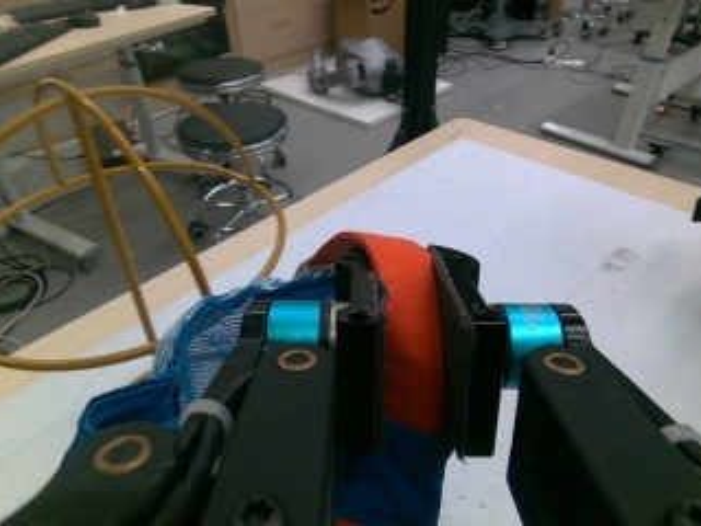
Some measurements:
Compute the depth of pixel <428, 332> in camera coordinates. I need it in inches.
3.7 in.

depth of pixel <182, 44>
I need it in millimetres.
2535 mm.

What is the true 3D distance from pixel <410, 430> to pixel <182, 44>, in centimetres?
286.7 cm.

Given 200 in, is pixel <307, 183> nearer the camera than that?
Yes.

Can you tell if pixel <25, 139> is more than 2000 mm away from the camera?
No.

